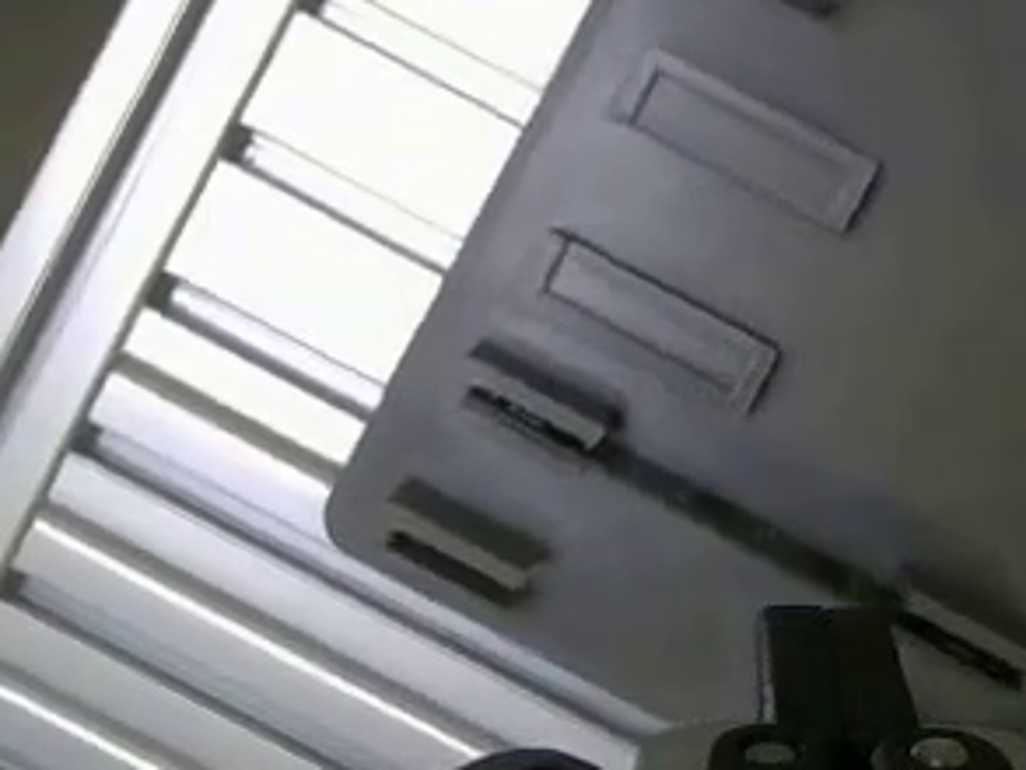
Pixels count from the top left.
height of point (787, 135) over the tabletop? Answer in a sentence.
It's 19 millimeters up.

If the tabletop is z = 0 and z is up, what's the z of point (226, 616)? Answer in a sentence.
Its height is 0 millimeters.

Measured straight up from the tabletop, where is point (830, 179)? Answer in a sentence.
Its height is 16 millimeters.

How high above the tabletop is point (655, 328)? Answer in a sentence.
It's 17 millimeters up.

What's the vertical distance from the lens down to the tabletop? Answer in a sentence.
The camera is at 326 millimeters.

